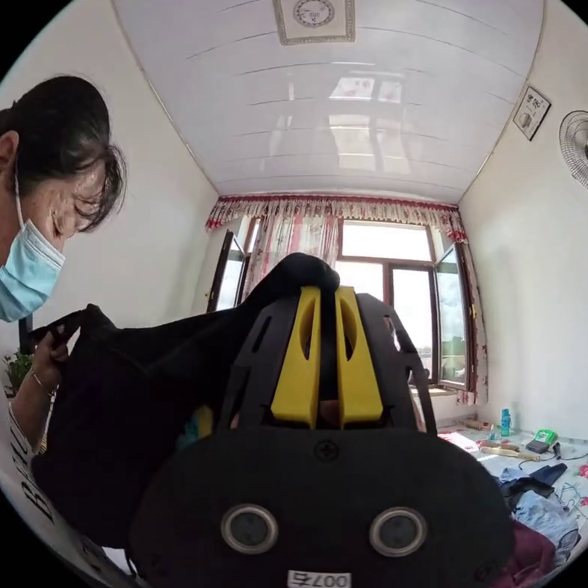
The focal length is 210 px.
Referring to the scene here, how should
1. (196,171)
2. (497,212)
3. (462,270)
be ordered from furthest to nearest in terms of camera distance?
1. (196,171)
2. (462,270)
3. (497,212)

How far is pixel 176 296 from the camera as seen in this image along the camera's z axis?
2.35 m

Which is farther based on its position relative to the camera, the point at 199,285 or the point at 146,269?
the point at 199,285

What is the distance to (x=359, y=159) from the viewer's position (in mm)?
1901

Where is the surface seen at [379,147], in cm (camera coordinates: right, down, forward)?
(83.2, -148.4, 167.2)

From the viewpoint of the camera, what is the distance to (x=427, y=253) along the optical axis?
7.720ft

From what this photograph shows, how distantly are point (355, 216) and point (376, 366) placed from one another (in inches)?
103.23

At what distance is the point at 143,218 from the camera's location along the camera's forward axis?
68.50 inches

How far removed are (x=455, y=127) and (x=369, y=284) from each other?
1.95 metres

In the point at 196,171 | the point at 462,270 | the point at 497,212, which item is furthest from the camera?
the point at 196,171

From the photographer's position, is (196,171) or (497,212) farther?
(196,171)

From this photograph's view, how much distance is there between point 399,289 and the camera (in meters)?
2.32

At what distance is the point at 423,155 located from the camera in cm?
158.2

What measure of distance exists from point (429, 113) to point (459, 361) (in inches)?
94.98

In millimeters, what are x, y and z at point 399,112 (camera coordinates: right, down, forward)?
(866, -1583, 1231)

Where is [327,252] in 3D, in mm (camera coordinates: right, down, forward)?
(393, -494, 2411)

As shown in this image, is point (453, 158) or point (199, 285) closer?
point (453, 158)

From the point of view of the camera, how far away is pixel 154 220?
1878mm

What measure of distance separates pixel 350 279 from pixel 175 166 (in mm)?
2510

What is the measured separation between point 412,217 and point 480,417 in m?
2.45

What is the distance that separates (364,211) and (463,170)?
130.3 centimetres

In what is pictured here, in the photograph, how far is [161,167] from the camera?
5.841 feet

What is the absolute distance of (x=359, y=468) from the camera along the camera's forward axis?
0.04 metres
